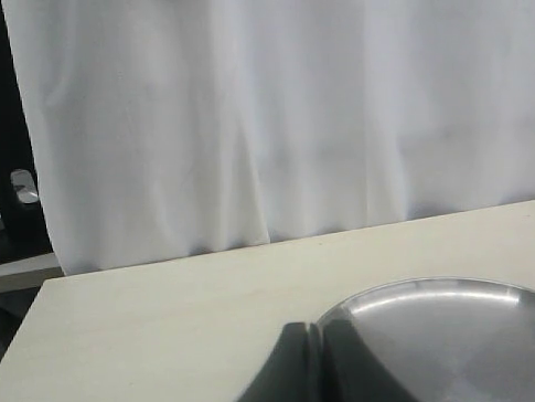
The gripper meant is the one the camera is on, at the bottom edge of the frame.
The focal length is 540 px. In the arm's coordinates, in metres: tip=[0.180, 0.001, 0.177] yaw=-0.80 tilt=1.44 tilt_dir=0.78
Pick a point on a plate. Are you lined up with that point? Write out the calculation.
Plate: at (517, 365)
Going straight down, the gripper lands: below the image
Offset right in the image: about 0.144 m
Offset up in the image: about 0.239 m
Image right, in the arm's axes = (cos(yaw), sin(yaw)) = (cos(-0.80), sin(-0.80)) = (0.697, -0.717)
Image up, in the arm's axes = (-sin(yaw), cos(yaw)) = (0.717, 0.697)
Move = offset right * image right + offset up * image up = 0.144 * (0.697, -0.717) + 0.239 * (0.717, 0.697) = (0.272, 0.063) m
Goal = tip + move = (0.180, 0.001) + (0.272, 0.063) = (0.452, 0.064) m
Distance to move = sqrt(0.272^2 + 0.063^2) = 0.279 m
Lined up (within 0.02 m)? 0.279 >= 0.02, so no
